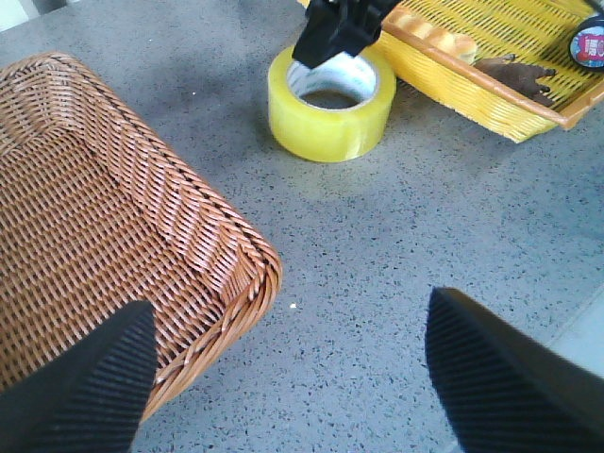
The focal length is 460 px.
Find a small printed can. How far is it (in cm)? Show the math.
Position in the image: (586, 47)
Opposite edges: (586, 20), (586, 68)
Apparent span = 68 − 20 = 48 px
Actual span ≈ 4.4 cm
Distance = focal length × actual span ÷ apparent span = 460 × 4.4 ÷ 48 = 42.2 cm
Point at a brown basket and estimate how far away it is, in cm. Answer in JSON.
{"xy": [109, 222], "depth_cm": 36.7}
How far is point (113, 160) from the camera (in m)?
0.39
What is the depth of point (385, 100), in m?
0.39
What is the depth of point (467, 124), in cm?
42.9
